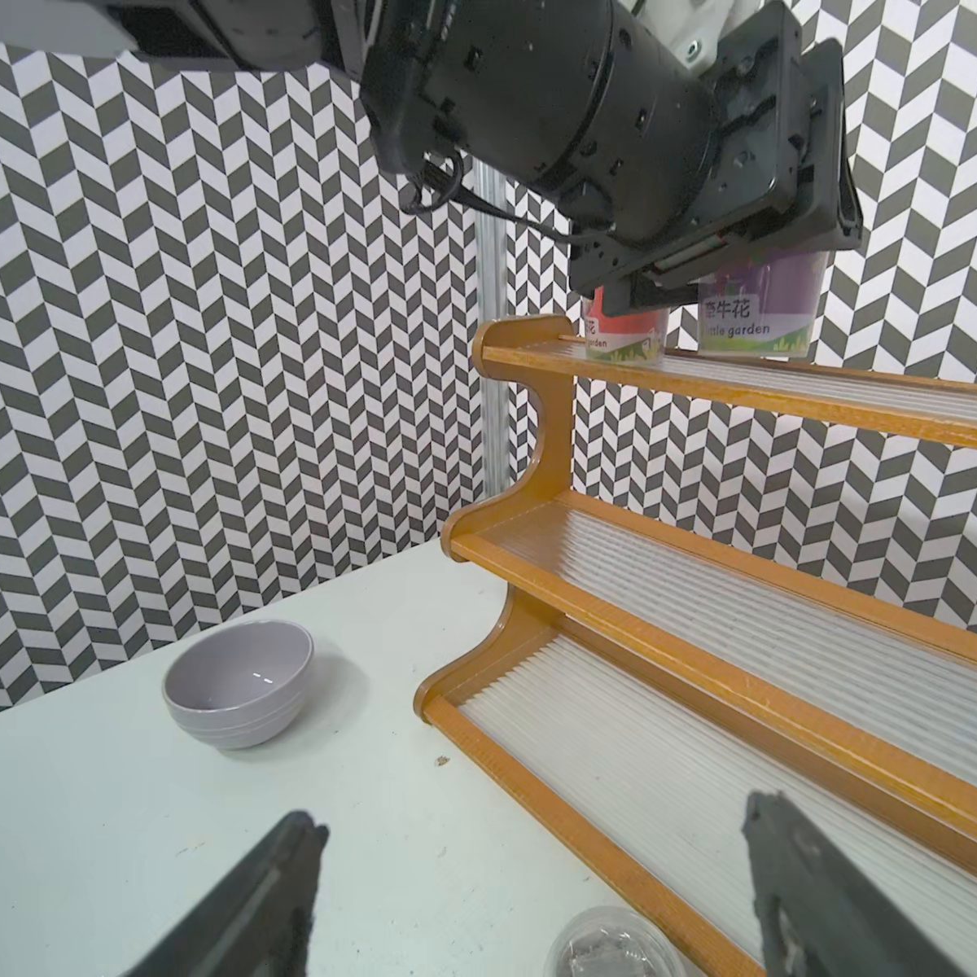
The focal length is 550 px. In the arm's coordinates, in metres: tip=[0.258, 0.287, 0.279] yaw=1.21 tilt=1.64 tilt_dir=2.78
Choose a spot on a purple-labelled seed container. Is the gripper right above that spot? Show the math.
Purple-labelled seed container: at (759, 310)
Spot straight below the gripper: below the image
Error right in the image ≈ 0.115 m
Error up in the image ≈ 0.190 m
Image right, in the arm's axes = (cos(yaw), sin(yaw)) = (cos(1.21), sin(1.21)) = (0.353, 0.936)
Image up, in the arm's axes = (-sin(yaw), cos(yaw)) = (-0.936, 0.353)
Move = error right × image right + error up × image up = 0.115 × (0.353, 0.936) + 0.190 × (-0.936, 0.353) = (-0.137, 0.175) m
Target = tip + move = (0.258, 0.287) + (-0.137, 0.175) = (0.121, 0.462) m
Distance to move = √((-0.137)² + 0.175²) = 0.222 m
Lined up (within 0.02 m)? 0.222 ≥ 0.02, so no
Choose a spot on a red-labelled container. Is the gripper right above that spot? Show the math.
Red-labelled container: at (624, 335)
Spot straight below the gripper: below the image
Error right in the image ≈ 0.074 m
Error up in the image ≈ 0.265 m
Image right, in the arm's axes = (cos(yaw), sin(yaw)) = (cos(1.21), sin(1.21)) = (0.353, 0.936)
Image up, in the arm's axes = (-sin(yaw), cos(yaw)) = (-0.936, 0.353)
Move = error right × image right + error up × image up = 0.074 × (0.353, 0.936) + 0.265 × (-0.936, 0.353) = (-0.222, 0.163) m
Target = tip + move = (0.258, 0.287) + (-0.222, 0.163) = (0.036, 0.450) m
Distance to move = √((-0.222)² + 0.163²) = 0.275 m
Lined up (within 0.02 m)? 0.275 ≥ 0.02, so no
